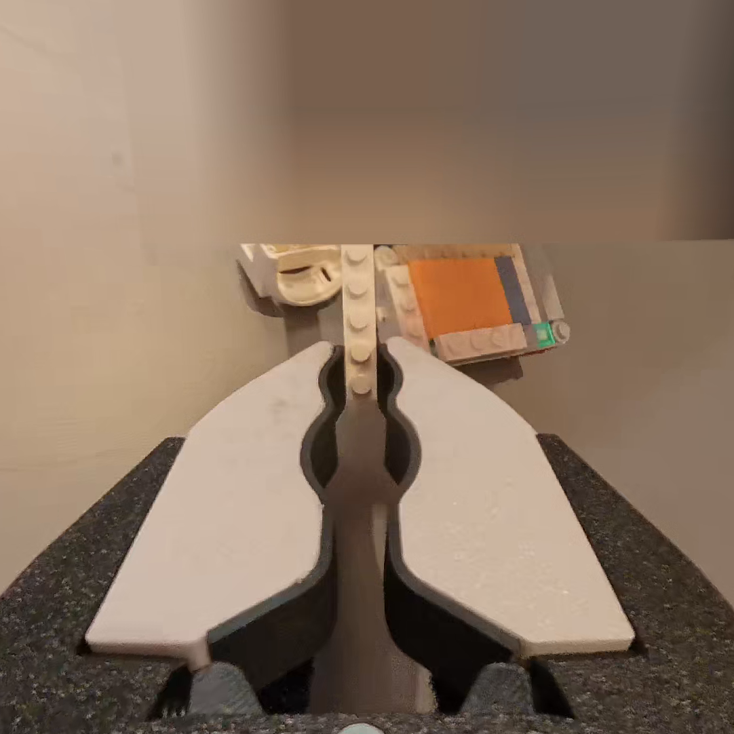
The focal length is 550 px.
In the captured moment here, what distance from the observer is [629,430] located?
0.741 ft

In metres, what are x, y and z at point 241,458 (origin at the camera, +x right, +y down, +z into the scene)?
(-0.021, 0.015, 0.089)

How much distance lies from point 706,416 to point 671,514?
0.186ft

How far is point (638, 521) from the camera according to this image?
0.078 m

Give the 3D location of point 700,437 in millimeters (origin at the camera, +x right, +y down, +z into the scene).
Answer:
(150, 33, 245)

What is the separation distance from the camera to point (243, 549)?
7.4 cm

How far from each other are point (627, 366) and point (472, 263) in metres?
0.106

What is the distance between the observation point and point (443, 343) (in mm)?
157

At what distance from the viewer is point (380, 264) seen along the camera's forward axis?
0.534 ft

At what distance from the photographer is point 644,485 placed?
0.222 metres

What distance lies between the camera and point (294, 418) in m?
0.099

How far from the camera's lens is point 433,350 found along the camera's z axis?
0.526 feet

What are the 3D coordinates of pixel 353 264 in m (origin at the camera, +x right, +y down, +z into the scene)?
(-0.004, -0.025, 0.134)

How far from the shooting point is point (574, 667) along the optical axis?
60 mm
